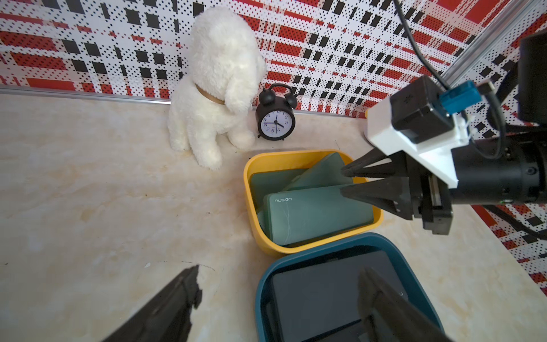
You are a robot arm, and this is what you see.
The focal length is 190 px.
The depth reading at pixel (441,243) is 42.8 cm.
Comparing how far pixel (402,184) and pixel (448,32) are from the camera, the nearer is pixel (402,184).
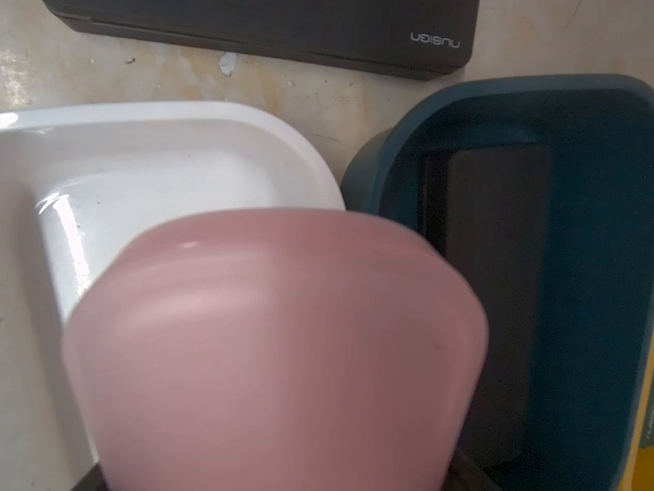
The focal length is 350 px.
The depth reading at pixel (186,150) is 15.7 cm.
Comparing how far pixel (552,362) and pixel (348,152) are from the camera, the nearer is pixel (348,152).
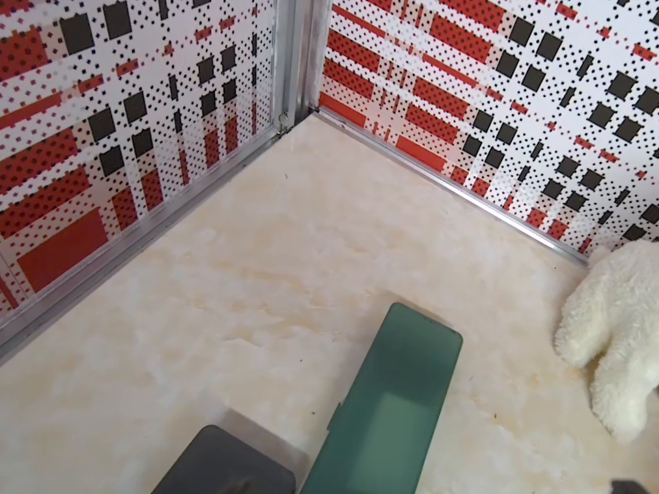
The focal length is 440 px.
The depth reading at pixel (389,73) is 51.4 cm.
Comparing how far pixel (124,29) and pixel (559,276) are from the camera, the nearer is pixel (124,29).
